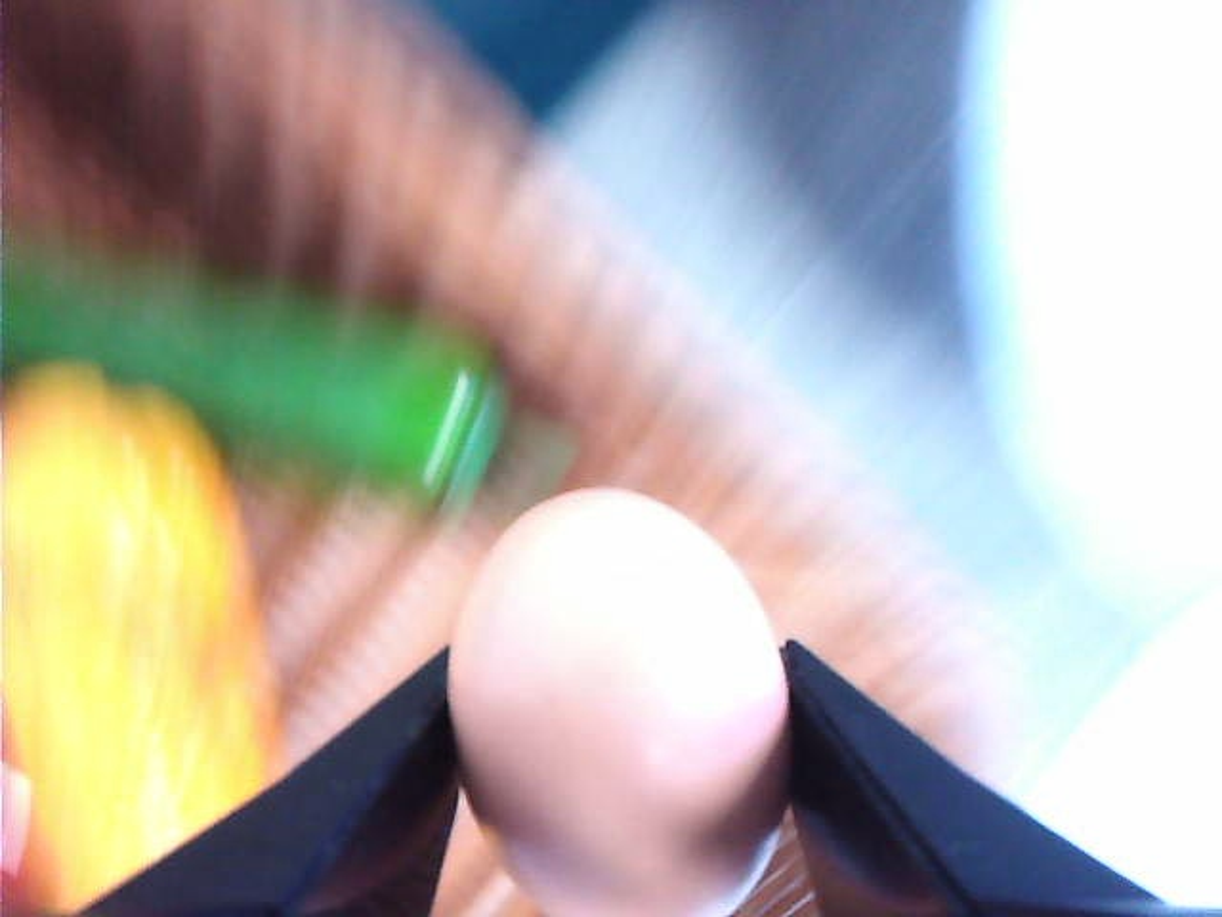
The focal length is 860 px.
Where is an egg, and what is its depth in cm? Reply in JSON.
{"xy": [621, 698], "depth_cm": 8.8}
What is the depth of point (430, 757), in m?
0.099
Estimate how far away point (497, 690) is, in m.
0.093
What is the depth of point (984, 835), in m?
0.077
